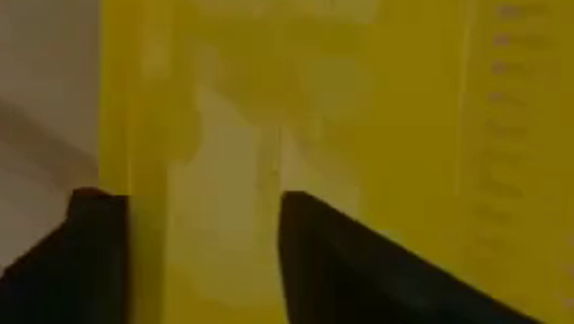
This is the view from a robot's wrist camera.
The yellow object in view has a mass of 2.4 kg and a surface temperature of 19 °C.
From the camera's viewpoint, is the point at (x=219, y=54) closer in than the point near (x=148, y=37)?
nope

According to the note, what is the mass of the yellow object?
The yellow object has a mass of 2.4 kg.

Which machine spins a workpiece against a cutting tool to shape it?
A lathe

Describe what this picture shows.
A dim, blurry close-up shows two dark gripper fingers in front of a shiny yellow surface with pale reflections, with a brownish-grey area at the left.

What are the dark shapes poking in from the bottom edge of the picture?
Gripper fingers

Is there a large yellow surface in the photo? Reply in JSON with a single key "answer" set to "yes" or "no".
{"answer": "yes"}

